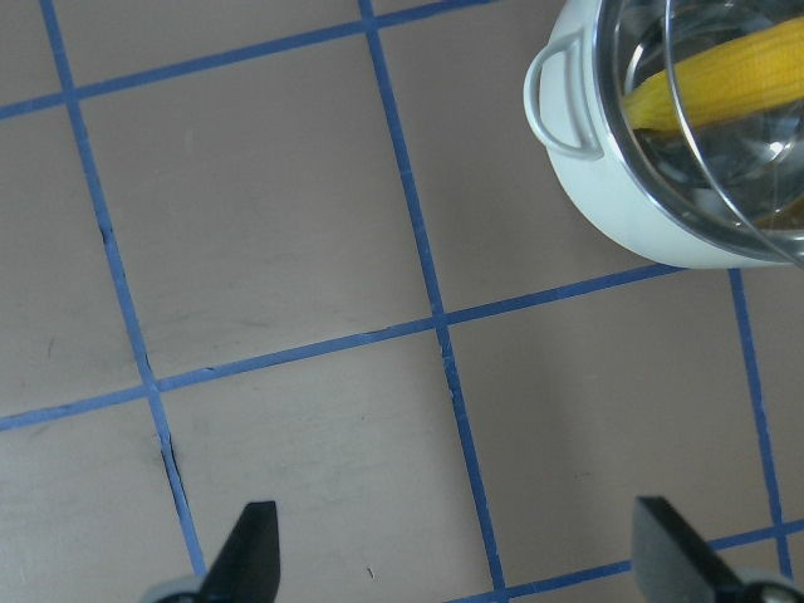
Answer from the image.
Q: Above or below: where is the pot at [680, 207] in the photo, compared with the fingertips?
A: In the photo, the pot at [680, 207] is above the fingertips.
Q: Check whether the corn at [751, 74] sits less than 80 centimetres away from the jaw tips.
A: Yes.
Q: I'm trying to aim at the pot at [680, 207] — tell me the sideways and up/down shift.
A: Shift it 14.4 centimetres right and 9.4 centimetres up.
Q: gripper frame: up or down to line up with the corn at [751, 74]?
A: It's up.
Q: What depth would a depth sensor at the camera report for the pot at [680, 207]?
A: Looks like 33.1 centimetres.
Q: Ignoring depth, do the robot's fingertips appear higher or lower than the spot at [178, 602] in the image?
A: In the image, the robot's fingertips appear higher than the spot at [178, 602].
